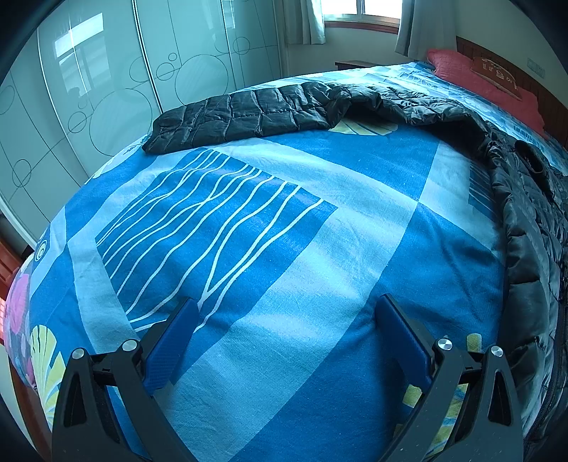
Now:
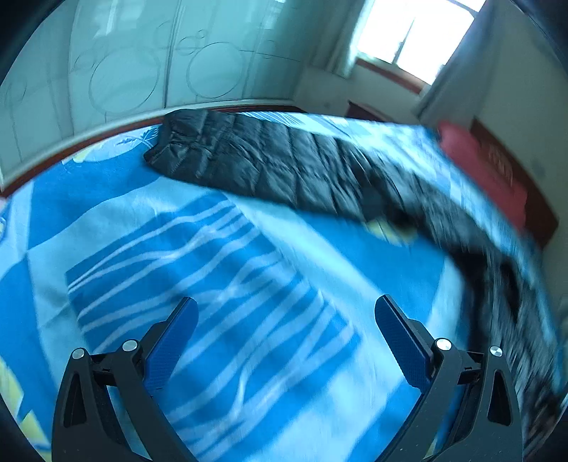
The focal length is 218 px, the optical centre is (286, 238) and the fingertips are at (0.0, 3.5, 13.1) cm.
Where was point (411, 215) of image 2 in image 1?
[377, 110]
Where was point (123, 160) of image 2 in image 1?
[129, 160]
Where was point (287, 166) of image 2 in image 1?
[253, 113]
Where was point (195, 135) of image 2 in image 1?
[179, 122]
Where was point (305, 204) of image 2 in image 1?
[269, 130]
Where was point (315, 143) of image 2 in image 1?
[280, 92]
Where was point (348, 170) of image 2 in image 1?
[310, 98]
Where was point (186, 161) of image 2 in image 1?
[173, 138]
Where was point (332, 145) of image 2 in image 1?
[297, 88]
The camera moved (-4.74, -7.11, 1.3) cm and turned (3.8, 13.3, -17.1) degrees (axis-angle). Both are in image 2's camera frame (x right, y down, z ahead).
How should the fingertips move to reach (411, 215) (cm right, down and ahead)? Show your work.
Same point in image 1: (377, 110)
Lens distortion: too large to triangulate
Depth ≈ 20.7 cm
Right of the camera ≈ 13.5 cm
Down from the camera ≈ -2.4 cm
Offset = (right, down, depth) − fingertips = (13.5, -2.4, 20.7) − (0.0, 3.5, 13.1) = (13.5, -5.9, 7.6) cm
Between the fingers? no
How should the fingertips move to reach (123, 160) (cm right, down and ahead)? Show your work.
Same point in image 1: (129, 160)
Lens distortion: too large to triangulate
Depth ≈ 15.9 cm
Right of the camera ≈ -16.1 cm
Down from the camera ≈ -7.7 cm
Offset = (right, down, depth) − fingertips = (-16.1, -7.7, 15.9) − (0.0, 3.5, 13.1) = (-16.1, -11.2, 2.8) cm
Between the fingers? no
